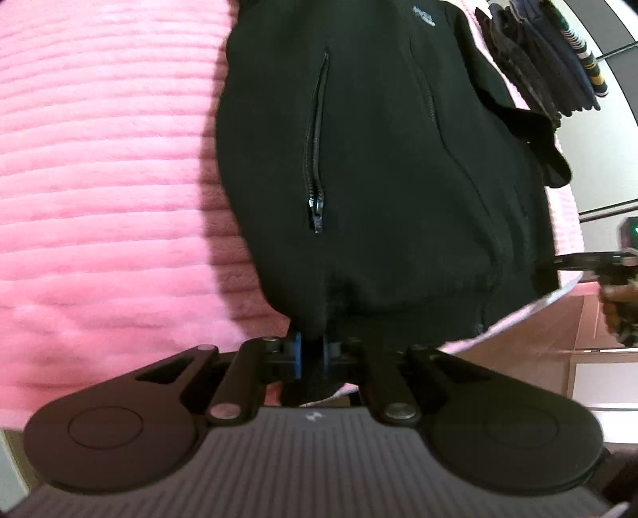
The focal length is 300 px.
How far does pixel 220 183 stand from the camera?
153 mm

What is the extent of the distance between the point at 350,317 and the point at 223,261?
81 mm

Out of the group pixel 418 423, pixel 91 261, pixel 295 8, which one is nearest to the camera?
pixel 418 423

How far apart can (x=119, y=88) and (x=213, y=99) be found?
6.1 cm

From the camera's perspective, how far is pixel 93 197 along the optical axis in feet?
0.39

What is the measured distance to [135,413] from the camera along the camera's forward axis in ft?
0.18

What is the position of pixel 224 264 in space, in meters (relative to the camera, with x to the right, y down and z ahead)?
(-0.049, 0.001, 0.153)

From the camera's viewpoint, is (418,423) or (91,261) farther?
(91,261)

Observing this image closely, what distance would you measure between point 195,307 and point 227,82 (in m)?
0.13

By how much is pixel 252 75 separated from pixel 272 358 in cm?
15.6

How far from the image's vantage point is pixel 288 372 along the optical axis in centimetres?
10.1

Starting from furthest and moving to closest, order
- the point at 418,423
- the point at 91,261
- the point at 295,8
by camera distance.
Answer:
the point at 295,8, the point at 91,261, the point at 418,423

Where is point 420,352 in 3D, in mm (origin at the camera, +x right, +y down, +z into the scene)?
(34, 30, 94)

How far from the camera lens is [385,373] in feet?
0.27

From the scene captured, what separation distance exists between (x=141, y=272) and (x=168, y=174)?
5.3cm

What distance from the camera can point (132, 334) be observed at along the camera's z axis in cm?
12.7

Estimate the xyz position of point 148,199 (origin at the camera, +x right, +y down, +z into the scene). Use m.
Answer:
(-0.087, -0.033, 0.134)

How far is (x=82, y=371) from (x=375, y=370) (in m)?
0.14

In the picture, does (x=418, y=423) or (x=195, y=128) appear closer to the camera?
(x=418, y=423)

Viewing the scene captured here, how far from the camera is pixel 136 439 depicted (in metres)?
0.05

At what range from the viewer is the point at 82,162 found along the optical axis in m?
0.12

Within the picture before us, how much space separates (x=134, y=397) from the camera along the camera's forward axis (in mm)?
60
